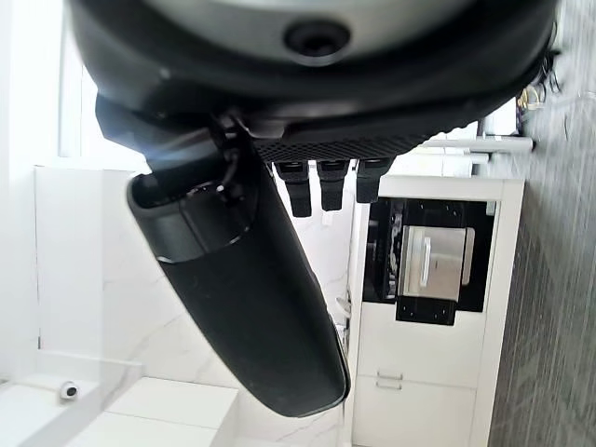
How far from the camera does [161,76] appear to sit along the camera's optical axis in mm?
48

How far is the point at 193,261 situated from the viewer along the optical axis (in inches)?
2.46

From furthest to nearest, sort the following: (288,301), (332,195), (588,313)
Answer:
(588,313) > (332,195) > (288,301)

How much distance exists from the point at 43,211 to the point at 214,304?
7.543ft

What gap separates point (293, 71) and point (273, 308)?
0.172 ft

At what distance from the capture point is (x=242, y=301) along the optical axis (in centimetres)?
6.8

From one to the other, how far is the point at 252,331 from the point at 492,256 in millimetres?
1594

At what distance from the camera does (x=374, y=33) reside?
45 millimetres

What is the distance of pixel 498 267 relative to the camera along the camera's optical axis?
4.436ft

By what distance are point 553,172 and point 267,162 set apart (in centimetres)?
151.8

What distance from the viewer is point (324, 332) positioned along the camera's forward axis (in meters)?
0.081

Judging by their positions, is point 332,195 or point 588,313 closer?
point 332,195

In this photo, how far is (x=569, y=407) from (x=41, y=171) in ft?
9.384

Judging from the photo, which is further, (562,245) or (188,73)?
(562,245)

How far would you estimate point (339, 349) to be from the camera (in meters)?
0.092

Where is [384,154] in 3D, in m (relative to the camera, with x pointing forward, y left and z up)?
(0.081, -0.025, 0.023)

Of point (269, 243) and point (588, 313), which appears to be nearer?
point (269, 243)

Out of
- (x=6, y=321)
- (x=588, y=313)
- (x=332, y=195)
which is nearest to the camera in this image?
(x=332, y=195)

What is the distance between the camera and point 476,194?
1328 mm

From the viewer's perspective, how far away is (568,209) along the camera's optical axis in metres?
1.063

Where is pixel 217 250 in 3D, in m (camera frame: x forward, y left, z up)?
(0.062, 0.018, -0.004)

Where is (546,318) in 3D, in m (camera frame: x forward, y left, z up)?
(1.131, -1.008, -0.348)

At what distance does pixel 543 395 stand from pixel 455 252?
68.4cm
